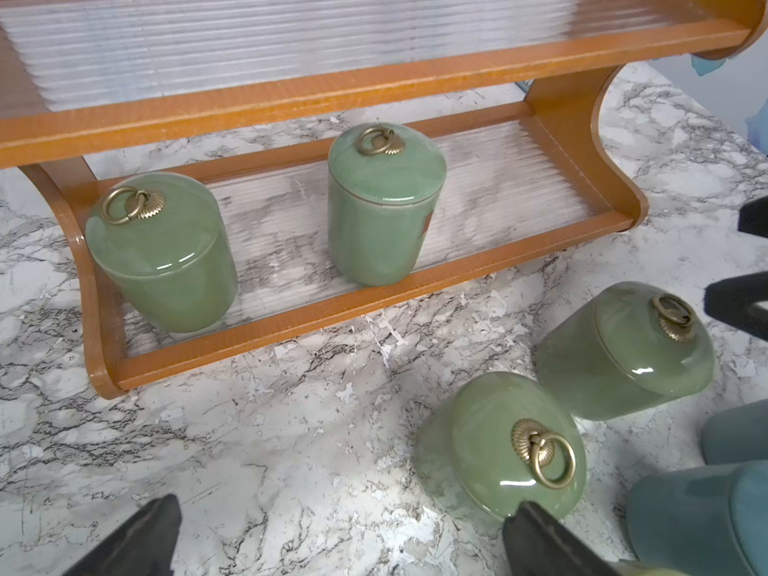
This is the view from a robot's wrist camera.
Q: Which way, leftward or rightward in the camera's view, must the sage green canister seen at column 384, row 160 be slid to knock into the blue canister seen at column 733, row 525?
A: rightward
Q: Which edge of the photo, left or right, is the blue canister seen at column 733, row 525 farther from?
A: left
